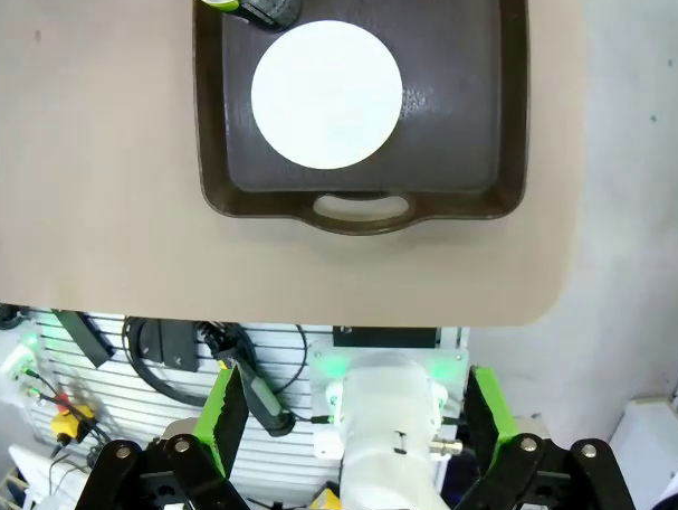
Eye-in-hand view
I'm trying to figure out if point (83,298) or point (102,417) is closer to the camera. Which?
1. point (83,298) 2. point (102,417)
1
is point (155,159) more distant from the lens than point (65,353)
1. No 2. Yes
1
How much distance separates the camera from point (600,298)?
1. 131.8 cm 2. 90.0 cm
1
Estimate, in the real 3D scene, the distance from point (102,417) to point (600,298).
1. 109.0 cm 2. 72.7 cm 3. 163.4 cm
3
